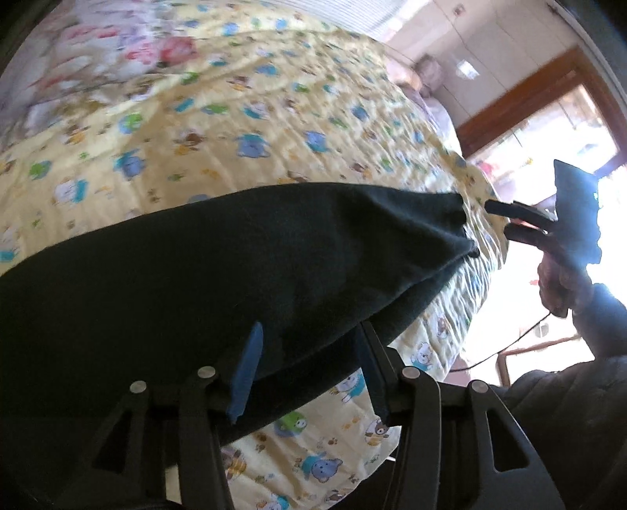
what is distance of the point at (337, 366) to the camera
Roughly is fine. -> Approx. 155 mm.
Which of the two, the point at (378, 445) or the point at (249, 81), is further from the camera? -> The point at (249, 81).
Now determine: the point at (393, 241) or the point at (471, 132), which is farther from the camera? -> The point at (471, 132).
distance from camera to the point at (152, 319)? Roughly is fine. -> Approx. 109 mm.
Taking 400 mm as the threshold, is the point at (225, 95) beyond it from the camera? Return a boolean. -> False
